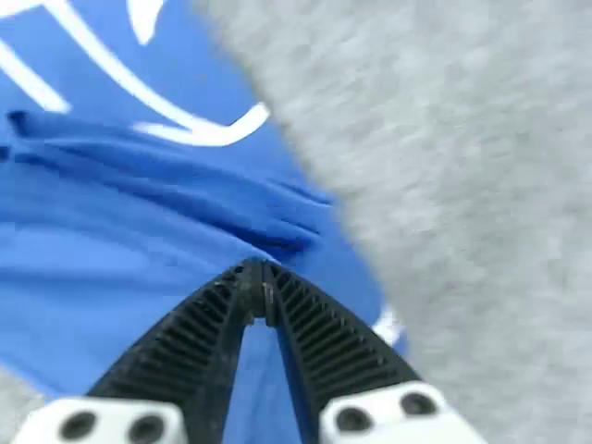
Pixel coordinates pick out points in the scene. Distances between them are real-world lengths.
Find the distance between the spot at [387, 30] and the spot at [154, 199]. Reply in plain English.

It's about 9.9 cm.

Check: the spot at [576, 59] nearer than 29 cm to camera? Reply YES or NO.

YES

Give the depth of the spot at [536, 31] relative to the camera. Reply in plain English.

That's 15.7 cm.

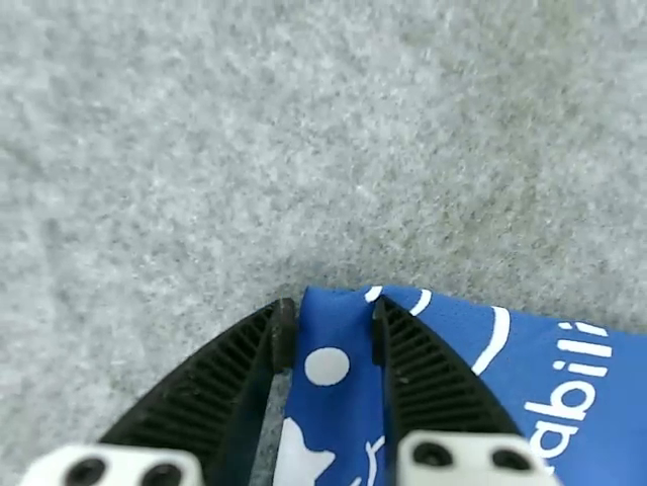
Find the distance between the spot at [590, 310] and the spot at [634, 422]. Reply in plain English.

It's about 3.8 cm.

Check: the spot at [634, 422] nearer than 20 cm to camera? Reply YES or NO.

YES

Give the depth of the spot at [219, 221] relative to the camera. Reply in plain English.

That's 11.9 cm.

